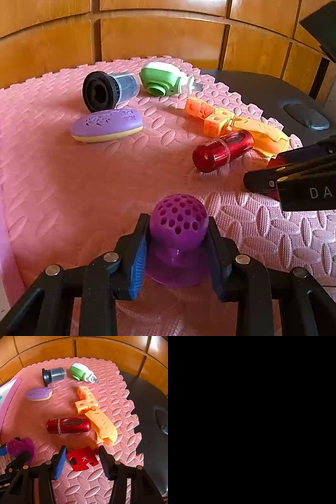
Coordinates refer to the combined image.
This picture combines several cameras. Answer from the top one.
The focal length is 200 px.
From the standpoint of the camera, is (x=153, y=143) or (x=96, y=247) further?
(x=153, y=143)

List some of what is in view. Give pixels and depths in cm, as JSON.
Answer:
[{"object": "purple perforated ball toy", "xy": [179, 227], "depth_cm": 9.3}]

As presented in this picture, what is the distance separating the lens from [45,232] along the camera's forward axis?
118mm

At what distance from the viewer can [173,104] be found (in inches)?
10.53

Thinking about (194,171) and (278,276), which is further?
(194,171)

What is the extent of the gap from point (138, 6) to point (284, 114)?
1.399 feet

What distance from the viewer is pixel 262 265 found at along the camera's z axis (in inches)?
2.60

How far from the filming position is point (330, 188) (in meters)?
0.068

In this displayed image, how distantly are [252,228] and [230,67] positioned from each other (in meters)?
0.611

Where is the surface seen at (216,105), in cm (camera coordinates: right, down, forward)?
(7.2, -9.3, 27.7)

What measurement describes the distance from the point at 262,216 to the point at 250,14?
65.9 centimetres

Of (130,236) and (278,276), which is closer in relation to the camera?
(278,276)

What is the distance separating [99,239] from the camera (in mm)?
121

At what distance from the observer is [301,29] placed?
1.791 ft

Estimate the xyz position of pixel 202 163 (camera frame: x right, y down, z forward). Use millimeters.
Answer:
(28, -3, 161)

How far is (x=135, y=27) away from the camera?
39.2cm

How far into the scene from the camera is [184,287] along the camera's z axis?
0.333ft

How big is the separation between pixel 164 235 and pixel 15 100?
1.217 ft
